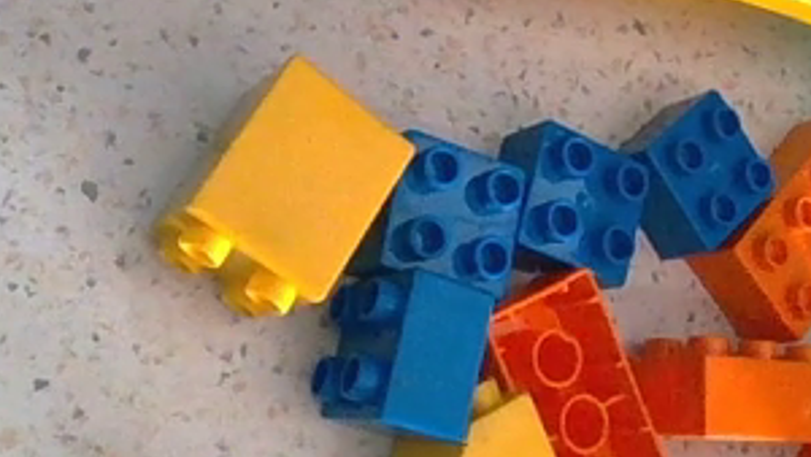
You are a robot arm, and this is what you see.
(1) Swiping on a touchscreen showing this image from the yellow lego seen at (304, 174) straight over to the blue brick seen at (585, 187), would the swipe go left or right?
Solution: right
(2) Turn the picture a quarter turn clockwise: would the blue brick seen at (585, 187) be above or below the yellow lego seen at (304, 174)?
Solution: below
